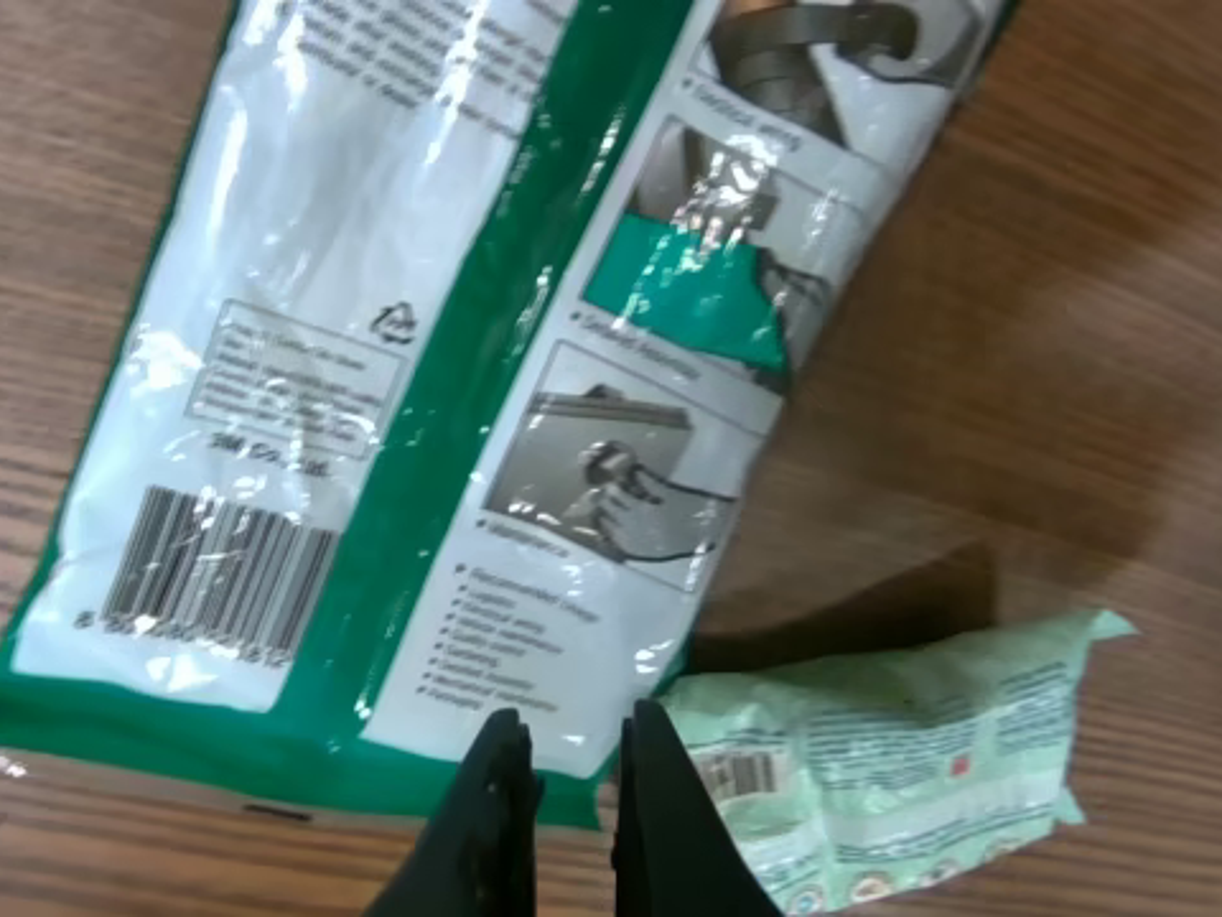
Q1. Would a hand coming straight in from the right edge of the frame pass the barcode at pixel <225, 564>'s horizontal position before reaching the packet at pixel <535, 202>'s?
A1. No

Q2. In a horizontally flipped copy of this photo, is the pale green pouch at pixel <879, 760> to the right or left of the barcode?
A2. Left

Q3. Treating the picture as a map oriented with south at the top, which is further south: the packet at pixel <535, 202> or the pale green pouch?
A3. The packet

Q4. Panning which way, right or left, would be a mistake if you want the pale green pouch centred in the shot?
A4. Left

